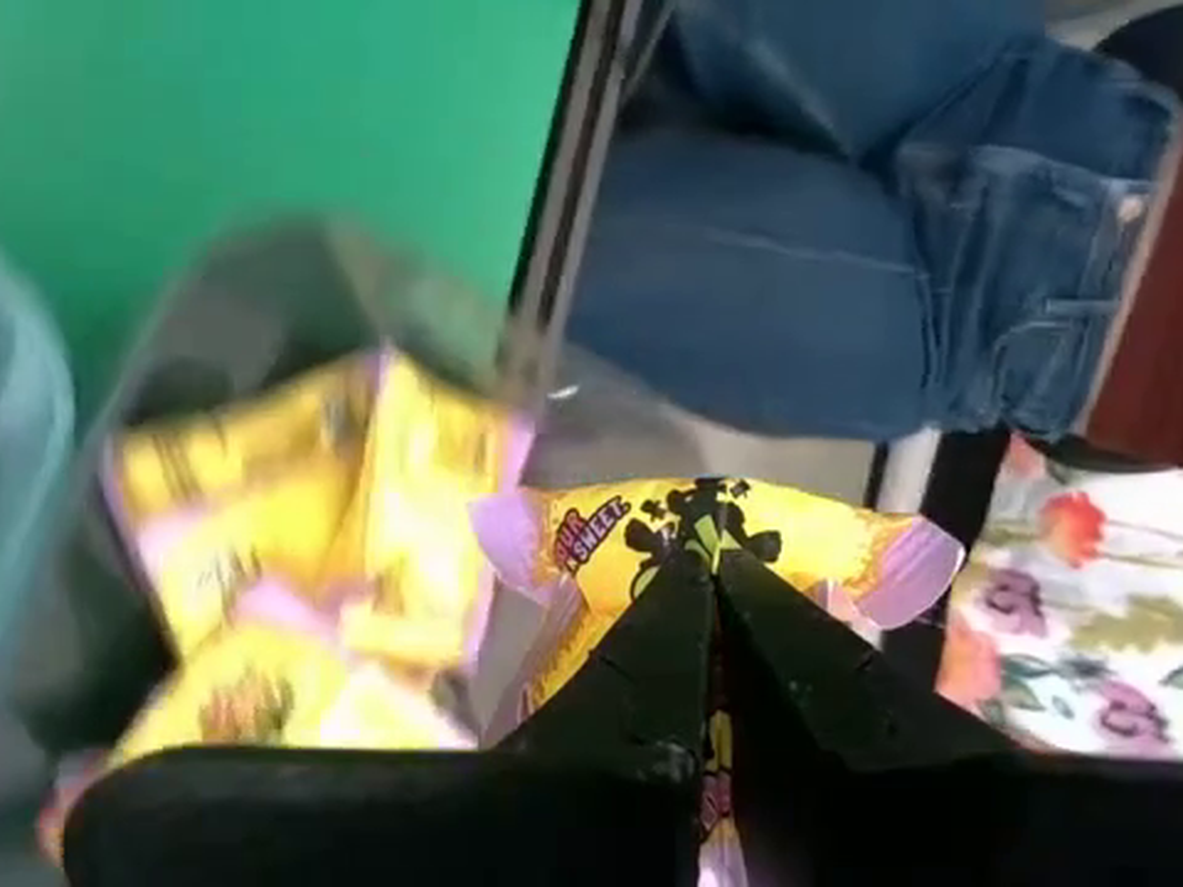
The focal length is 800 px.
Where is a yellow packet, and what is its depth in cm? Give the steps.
Position in the image: (183, 459)
Opposite edges: (107, 482), (371, 403)
Size in the image = √((371 − 107)² + (482 − 403)²) = 276 px
Real size ≈ 6.4 cm
Distance from the camera = focal length × real size ÷ size in the image = 800 × 6.4 ÷ 276 = 18.6 cm
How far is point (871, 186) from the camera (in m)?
0.58
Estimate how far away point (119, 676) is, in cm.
20.1
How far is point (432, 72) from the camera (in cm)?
23.5
